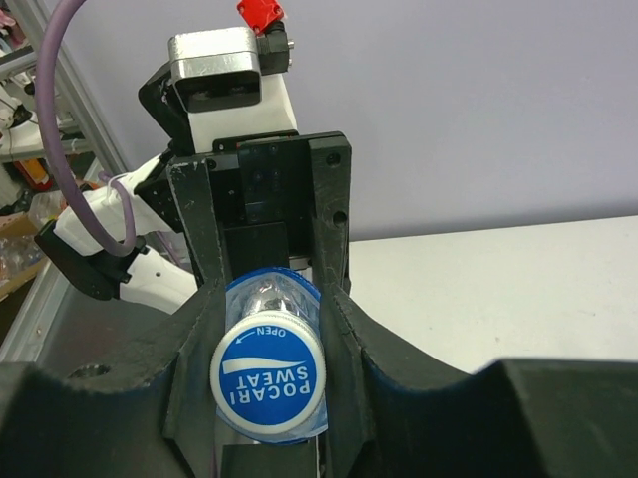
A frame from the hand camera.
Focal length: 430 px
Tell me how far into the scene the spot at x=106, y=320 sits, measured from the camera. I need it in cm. Around 78.6 centimeters.
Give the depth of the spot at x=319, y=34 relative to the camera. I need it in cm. Around 56.1 centimeters.
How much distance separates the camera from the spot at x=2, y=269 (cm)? Around 121.0 centimeters.
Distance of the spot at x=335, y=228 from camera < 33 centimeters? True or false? True.
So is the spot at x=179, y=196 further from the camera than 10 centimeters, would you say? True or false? True.
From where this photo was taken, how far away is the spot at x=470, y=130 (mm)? Around 682 millimeters.
